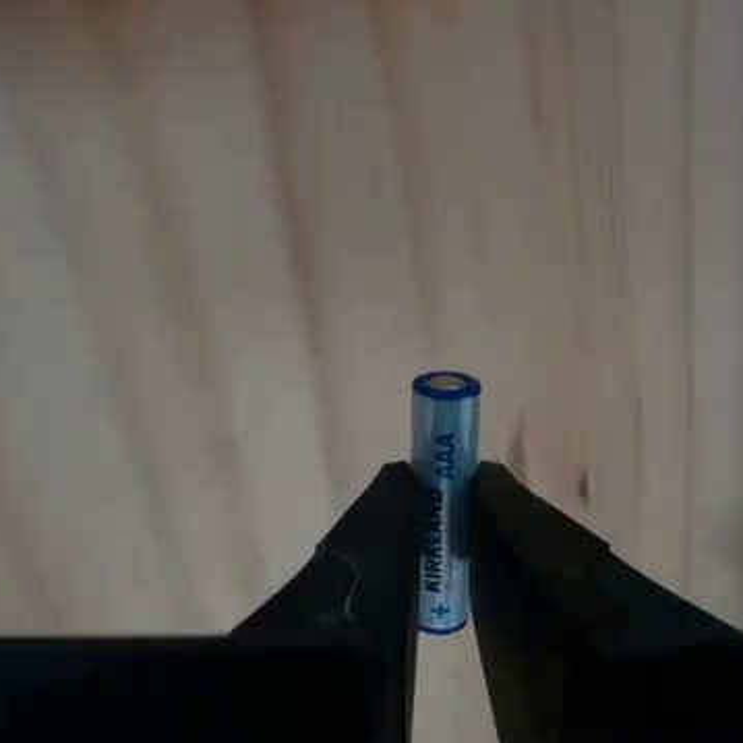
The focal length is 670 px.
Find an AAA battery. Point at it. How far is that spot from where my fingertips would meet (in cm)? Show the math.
Where the fingertips would meet: pixel (435, 492), depth ≈ 10.9 cm
AAA battery: pixel (441, 466), depth ≈ 9.8 cm
Forward = object depth − fingertip depth = 9.8 − 10.9 = -1.1 cm
Right of the fingertips ≈ 0.0 cm
Down from the fingertips ≈ -0.6 cm
Total distance = √(forward² + right² + down²) = √((-1.1)² + 0.0² + (-0.6)²) = 1.3 cm
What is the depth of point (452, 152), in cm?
15.6
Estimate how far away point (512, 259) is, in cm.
16.6
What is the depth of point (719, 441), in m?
0.187
